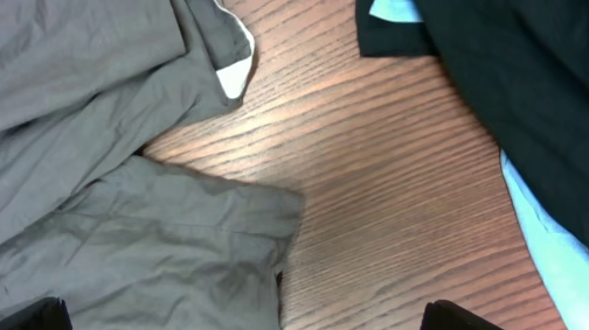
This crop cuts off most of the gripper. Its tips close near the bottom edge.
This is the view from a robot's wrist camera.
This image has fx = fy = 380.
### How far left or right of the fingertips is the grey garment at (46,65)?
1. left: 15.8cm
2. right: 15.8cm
1

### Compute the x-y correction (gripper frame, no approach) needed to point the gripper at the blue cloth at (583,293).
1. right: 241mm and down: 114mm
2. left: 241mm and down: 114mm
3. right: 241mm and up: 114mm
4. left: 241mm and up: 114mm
1

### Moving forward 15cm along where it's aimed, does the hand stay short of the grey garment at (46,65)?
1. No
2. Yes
2

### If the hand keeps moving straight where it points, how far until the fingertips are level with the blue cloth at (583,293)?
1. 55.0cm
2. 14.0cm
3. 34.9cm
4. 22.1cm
2

